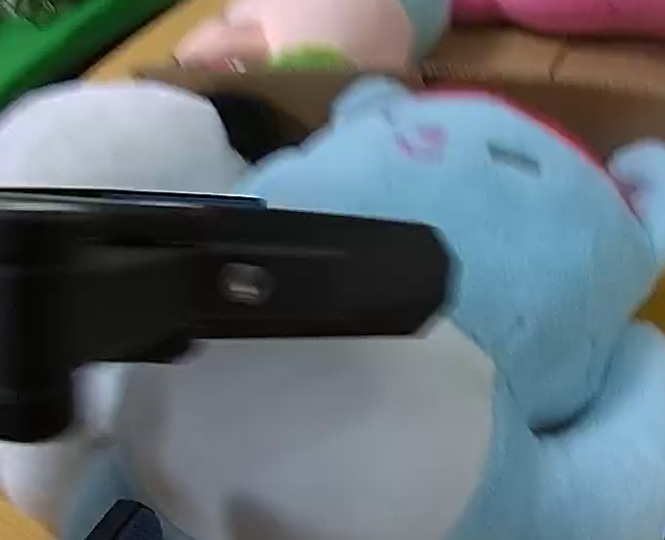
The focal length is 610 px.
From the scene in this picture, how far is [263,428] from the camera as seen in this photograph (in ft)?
0.403

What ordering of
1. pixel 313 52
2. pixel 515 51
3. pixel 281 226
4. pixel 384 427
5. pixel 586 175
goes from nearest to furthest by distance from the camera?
pixel 281 226, pixel 384 427, pixel 586 175, pixel 313 52, pixel 515 51

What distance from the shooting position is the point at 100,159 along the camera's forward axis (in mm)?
208

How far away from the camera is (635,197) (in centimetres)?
17.2

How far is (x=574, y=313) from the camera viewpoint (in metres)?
0.136

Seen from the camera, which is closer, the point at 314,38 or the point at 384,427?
the point at 384,427

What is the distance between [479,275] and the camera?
136 millimetres

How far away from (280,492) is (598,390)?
87 millimetres

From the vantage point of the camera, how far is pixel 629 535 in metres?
0.124

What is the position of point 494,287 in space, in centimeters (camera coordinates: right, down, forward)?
(3.7, 0.4, 13.5)

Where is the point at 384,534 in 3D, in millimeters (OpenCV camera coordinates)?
(10, 53, 113)

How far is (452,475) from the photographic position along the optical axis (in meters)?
0.116

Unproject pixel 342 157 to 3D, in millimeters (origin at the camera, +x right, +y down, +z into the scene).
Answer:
(2, -31, 164)

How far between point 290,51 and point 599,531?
24.1cm

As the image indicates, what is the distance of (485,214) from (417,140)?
0.031 m

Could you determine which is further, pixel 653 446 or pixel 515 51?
pixel 515 51

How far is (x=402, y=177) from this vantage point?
0.153 m

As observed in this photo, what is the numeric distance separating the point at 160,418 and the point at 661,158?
0.168m

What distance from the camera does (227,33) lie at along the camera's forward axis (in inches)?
11.18

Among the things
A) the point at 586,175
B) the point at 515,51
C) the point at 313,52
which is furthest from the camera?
the point at 515,51

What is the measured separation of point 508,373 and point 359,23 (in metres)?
0.211

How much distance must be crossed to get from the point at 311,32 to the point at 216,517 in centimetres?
23.2

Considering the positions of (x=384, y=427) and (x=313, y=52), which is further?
(x=313, y=52)
